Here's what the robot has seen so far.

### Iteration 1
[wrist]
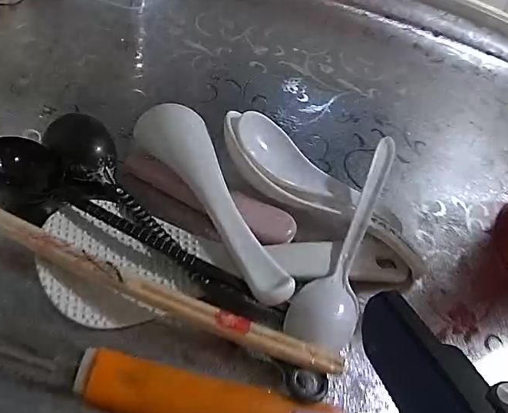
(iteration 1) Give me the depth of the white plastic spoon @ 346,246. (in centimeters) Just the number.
24.7

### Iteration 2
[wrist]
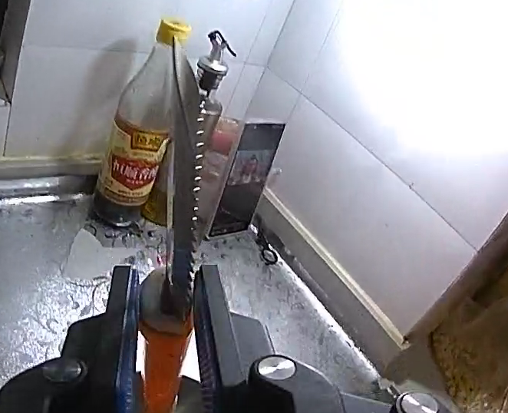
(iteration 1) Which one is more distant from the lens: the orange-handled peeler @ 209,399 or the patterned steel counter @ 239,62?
patterned steel counter

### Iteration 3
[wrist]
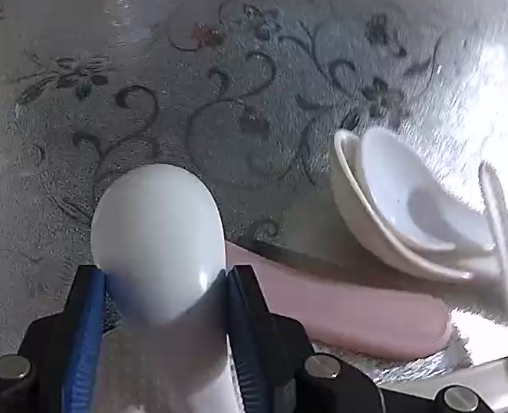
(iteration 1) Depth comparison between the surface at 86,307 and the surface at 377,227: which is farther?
surface at 377,227
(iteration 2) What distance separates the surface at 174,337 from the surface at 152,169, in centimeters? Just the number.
41.8
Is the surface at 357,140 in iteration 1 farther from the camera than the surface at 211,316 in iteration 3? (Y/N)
Y
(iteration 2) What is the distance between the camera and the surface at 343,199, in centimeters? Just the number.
58.8
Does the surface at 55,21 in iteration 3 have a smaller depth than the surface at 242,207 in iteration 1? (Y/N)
Y
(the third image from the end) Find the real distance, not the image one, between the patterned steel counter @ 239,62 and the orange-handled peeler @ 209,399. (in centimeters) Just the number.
24.9
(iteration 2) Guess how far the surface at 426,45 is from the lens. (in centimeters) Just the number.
47.8
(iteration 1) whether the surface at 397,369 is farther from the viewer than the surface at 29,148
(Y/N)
N
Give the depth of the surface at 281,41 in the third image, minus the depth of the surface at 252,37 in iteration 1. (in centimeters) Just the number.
-16.4
